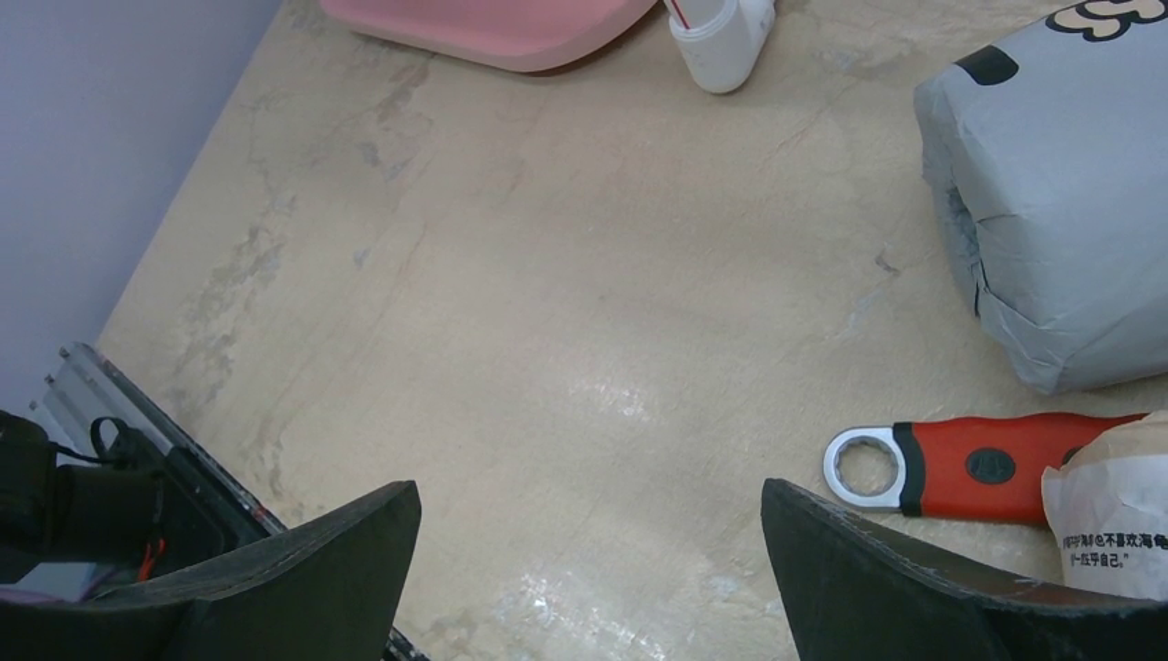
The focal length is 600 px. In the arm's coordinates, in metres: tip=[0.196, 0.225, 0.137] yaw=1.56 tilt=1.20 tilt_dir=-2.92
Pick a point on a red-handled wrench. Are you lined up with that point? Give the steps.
Red-handled wrench: at (971, 460)
Going straight down, the gripper lands at: (737, 527)
Error right in the image: about 0.088 m
Error up in the image: about 0.017 m
Image right, in the arm's axes = (cos(yaw), sin(yaw)) = (cos(1.56), sin(1.56)) = (0.011, 1.000)
Image up, in the arm's axes = (-sin(yaw), cos(yaw)) = (-1.000, 0.011)
Move = error right * image right + error up * image up = 0.088 * (0.011, 1.000) + 0.017 * (-1.000, 0.011) = (-0.016, 0.088) m
Goal = tip + move = (0.196, 0.225) + (-0.016, 0.088) = (0.180, 0.313) m
Distance to move = sqrt((-0.016)^2 + 0.088^2) = 0.089 m
Lined up (within 0.02 m)? 0.089 >= 0.02, so no
